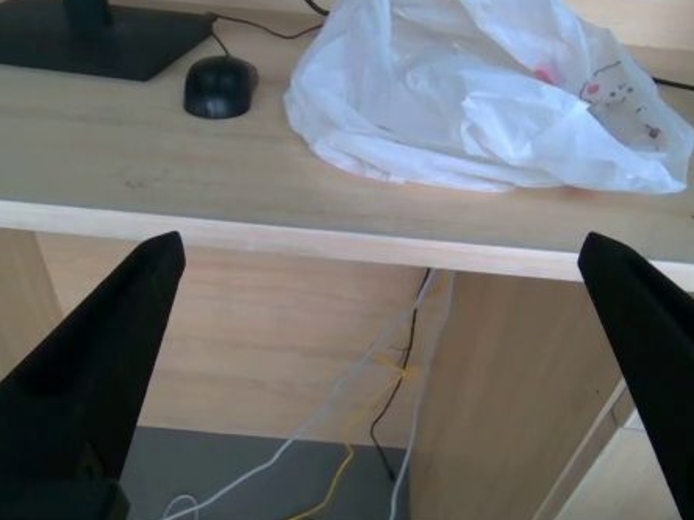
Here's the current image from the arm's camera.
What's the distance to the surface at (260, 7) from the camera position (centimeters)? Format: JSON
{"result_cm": 60.2}

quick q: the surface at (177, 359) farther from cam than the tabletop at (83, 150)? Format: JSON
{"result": true}

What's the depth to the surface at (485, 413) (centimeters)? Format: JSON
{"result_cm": 61.8}

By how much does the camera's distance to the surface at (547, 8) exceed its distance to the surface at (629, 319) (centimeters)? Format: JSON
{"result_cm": 31.4}

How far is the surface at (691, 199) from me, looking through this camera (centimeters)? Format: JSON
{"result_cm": 31.7}

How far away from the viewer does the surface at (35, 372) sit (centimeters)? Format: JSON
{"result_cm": 7.8}

